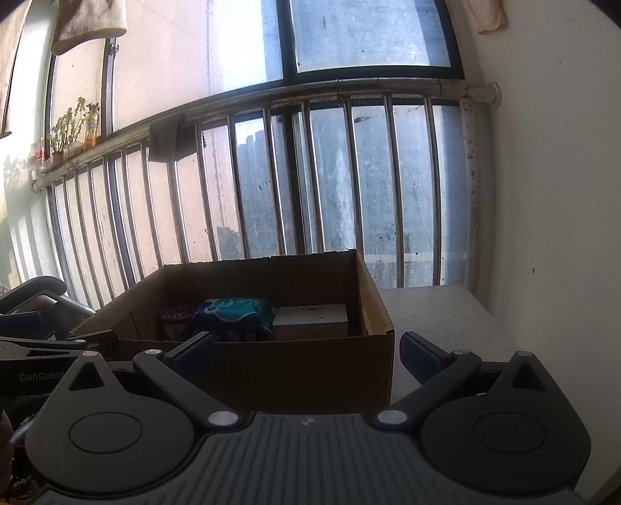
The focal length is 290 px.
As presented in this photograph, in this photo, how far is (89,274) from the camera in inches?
51.37

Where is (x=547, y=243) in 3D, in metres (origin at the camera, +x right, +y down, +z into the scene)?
(0.746, -0.072, 0.666)

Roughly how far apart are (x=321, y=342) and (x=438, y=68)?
1.20m

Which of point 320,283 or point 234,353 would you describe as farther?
point 320,283

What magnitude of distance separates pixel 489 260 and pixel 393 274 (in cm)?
44.3

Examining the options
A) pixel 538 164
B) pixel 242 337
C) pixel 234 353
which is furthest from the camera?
pixel 538 164

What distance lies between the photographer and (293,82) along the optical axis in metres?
0.99

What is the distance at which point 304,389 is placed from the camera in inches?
9.30

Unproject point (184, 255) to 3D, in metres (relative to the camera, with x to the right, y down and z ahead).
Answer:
(-0.535, -0.047, 1.160)

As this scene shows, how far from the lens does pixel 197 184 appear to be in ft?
3.60

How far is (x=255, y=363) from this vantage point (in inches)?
9.10

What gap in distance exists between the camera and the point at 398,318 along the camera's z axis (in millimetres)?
502

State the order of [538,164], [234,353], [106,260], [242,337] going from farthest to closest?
1. [106,260]
2. [538,164]
3. [242,337]
4. [234,353]

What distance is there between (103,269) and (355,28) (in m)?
1.69

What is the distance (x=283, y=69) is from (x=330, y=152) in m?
0.42

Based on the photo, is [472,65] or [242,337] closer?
[242,337]

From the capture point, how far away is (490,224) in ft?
3.33

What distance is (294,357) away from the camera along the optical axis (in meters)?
0.23

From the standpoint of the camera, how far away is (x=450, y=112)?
906 mm

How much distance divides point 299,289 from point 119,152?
123.0cm

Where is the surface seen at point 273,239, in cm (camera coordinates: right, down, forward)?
(-13.9, -10.8, 113.3)

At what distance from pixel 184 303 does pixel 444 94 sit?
1060 millimetres

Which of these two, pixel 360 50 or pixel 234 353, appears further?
pixel 360 50
